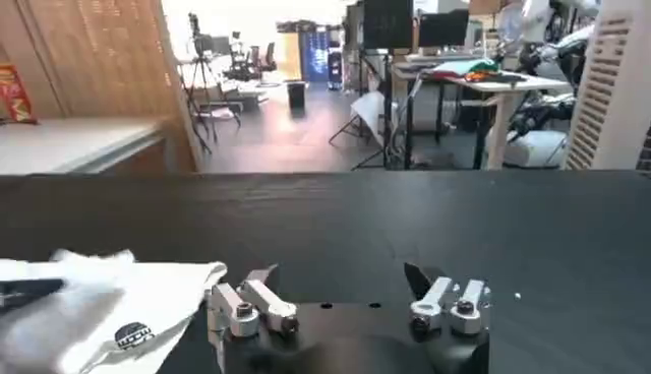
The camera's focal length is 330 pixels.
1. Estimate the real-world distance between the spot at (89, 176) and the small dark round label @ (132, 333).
About 58.0 cm
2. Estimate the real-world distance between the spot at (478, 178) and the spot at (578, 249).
About 21.8 cm
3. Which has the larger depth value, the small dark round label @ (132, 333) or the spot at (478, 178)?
The spot at (478, 178)
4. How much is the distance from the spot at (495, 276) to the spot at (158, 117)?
About 131.9 cm
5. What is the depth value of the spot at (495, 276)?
About 35.1 cm
